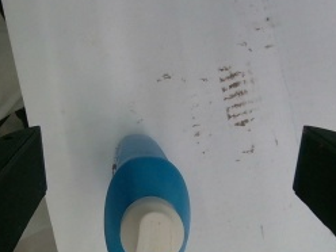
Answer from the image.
- Measure how far the blue plastic bottle @ (x=147, y=210) and the spot at pixel (x=332, y=0) are from each other.
Options: 20.9 inches | 14.0 inches | 46.7 inches | 31.2 inches
- 14.0 inches
- Tell me the distance from the viewpoint to the spot at pixel (x=266, y=132).
Options: 26.2 inches | 48.8 inches | 14.1 inches | 7.6 inches
- 14.1 inches
- Which of the blue plastic bottle @ (x=147, y=210) and the spot at pixel (x=157, y=99) is at the greater distance from the camera?
Options: the spot at pixel (x=157, y=99) | the blue plastic bottle @ (x=147, y=210)
- the spot at pixel (x=157, y=99)
- What distance separates the spot at pixel (x=262, y=137) from the camera?
Options: 14.0 inches | 30.1 inches
- 14.0 inches
- Length of the straight line joining the spot at pixel (x=332, y=99) and the spot at pixel (x=94, y=212)?
Options: 6.8 inches | 12.2 inches
- 12.2 inches
- how far away is the spot at pixel (x=199, y=8) from the camera in this shot
Options: 13.4 inches | 84.6 inches | 45.8 inches | 24.8 inches
- 13.4 inches
- Give the depth of the spot at pixel (x=94, y=212) relative to the camera.
Options: 13.1 inches | 1.4 inches | 6.2 inches | 3.0 inches
- 13.1 inches
- How far is the spot at pixel (x=157, y=99) located from the spot at pixel (x=199, y=8)?
Options: 4.5 inches | 2.8 inches
- 4.5 inches
